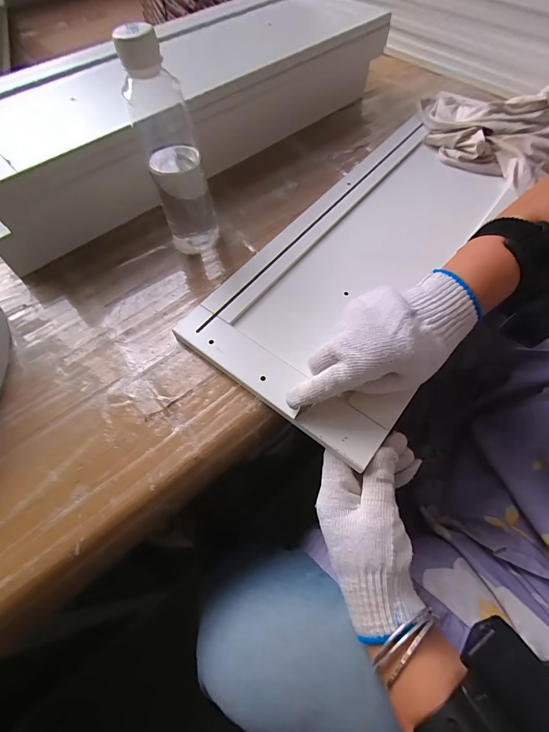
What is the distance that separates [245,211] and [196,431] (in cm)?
29.9

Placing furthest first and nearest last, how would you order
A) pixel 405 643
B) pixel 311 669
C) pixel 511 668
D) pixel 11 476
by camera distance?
pixel 11 476 → pixel 311 669 → pixel 405 643 → pixel 511 668

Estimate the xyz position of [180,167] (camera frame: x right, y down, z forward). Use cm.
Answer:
(-9.9, -20.9, 35.7)

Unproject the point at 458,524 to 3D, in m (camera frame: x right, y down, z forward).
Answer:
(0.192, 0.165, 0.354)

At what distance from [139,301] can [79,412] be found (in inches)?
5.09

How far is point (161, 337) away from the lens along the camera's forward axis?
0.344 m

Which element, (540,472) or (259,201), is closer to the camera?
(540,472)

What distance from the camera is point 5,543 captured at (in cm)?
25.0

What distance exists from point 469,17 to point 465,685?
879mm

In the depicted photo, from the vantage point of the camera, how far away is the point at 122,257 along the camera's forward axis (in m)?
0.395

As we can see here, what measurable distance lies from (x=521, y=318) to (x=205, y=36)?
64.2 centimetres

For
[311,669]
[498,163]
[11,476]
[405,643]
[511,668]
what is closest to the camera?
[511,668]

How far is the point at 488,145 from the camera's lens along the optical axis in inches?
17.39

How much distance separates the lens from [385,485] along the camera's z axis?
0.849 feet

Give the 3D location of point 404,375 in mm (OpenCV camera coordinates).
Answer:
(98, 7, 255)

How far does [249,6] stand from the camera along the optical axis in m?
0.558

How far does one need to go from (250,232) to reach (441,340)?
269mm

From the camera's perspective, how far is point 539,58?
52.2 centimetres

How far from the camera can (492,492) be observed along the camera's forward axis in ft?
1.203

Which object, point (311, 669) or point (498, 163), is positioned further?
point (498, 163)

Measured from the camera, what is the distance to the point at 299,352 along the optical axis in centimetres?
31.9

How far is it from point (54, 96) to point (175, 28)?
229 millimetres

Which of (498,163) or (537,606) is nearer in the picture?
(537,606)
